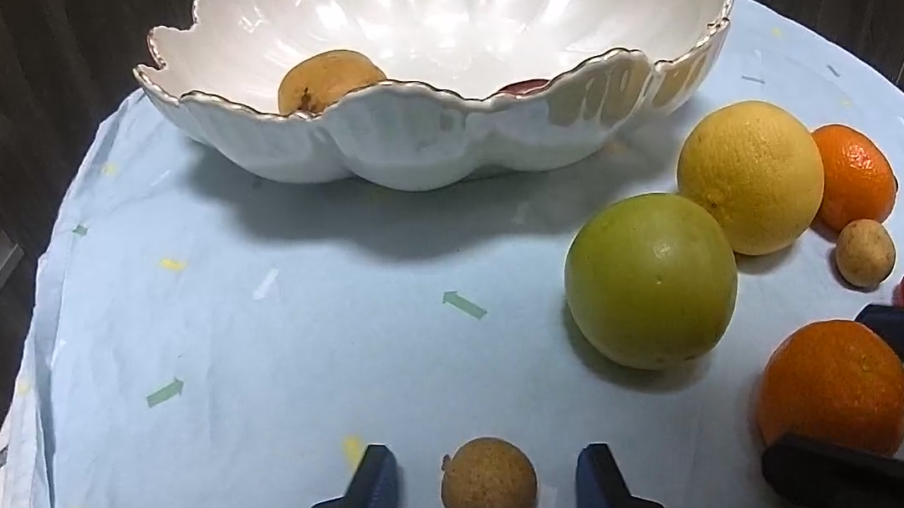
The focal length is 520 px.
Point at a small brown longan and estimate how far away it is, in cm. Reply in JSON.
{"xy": [490, 489], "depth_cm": 10.5}
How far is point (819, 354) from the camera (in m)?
0.105
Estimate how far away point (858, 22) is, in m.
0.421
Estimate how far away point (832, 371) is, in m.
0.101
